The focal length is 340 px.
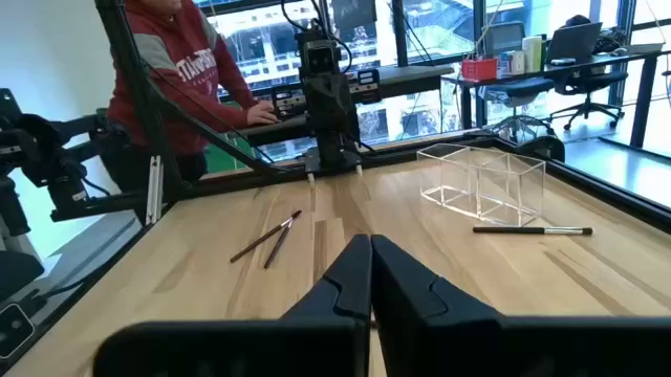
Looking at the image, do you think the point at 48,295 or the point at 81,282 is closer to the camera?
the point at 48,295

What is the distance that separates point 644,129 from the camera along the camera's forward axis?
2684mm

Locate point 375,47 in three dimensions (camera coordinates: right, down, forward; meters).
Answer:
(0.318, -1.319, 3.171)

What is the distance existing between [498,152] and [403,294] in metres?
0.731

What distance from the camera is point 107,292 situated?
0.450 m

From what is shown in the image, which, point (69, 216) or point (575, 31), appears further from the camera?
point (575, 31)

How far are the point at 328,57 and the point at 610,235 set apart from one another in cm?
46.4

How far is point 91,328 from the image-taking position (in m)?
0.386

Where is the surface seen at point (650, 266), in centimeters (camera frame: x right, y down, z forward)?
(30.8, 7.8, 33.7)

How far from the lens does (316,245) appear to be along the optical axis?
48.1 centimetres

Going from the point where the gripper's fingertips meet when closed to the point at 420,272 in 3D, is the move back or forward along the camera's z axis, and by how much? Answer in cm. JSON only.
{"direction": "back", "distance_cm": 3.2}

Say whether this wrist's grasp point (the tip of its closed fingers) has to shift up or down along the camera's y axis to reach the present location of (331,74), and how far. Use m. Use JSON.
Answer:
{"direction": "up", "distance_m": 0.209}

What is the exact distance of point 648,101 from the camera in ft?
8.475

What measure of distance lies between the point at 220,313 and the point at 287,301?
0.249 ft

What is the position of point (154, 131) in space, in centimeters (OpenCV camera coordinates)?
(-38.7, -11.8, 69.9)

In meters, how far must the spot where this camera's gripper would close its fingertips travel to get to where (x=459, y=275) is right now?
0.298

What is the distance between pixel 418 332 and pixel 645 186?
285.1 cm

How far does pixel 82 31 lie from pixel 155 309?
10.455 ft

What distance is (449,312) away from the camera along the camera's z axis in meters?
0.061

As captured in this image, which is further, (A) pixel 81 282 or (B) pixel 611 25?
(B) pixel 611 25

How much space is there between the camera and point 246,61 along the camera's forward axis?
10.715ft

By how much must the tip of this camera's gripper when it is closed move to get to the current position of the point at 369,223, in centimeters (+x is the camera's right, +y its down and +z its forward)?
(3.2, 3.5, 41.1)

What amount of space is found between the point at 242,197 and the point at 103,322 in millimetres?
355

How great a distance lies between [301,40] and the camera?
592 millimetres

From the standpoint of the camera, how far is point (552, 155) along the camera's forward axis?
2.094 feet

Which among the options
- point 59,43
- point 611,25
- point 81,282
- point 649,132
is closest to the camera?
point 81,282

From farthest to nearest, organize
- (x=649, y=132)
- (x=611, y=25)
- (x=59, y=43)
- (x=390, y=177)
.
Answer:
(x=611, y=25) → (x=649, y=132) → (x=59, y=43) → (x=390, y=177)
